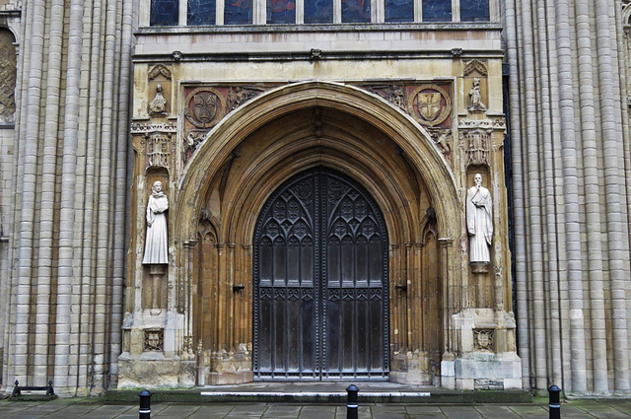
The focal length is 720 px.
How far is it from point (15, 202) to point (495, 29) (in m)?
10.7

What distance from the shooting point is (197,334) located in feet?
49.8

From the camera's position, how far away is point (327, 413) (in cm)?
1253

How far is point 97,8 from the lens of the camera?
1561 centimetres

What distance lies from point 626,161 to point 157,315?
10.1 metres

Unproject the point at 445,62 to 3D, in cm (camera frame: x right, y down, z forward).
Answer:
(268, -304, 1489)

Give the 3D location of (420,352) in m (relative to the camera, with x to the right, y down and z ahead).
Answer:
(2.23, 3.04, 15.30)

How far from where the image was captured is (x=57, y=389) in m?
14.5

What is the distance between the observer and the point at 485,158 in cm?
1450

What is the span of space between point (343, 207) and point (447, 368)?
4.40 m

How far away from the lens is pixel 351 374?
52.5 ft

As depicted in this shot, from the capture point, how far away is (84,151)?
15.2 meters

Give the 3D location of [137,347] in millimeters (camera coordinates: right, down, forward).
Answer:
(-3514, 2725, 14211)

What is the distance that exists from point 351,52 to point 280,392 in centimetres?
702

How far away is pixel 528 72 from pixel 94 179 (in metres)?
9.45

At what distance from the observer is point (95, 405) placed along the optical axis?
13.7 metres

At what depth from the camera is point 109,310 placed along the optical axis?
50.0ft

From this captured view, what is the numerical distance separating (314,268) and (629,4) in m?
8.94
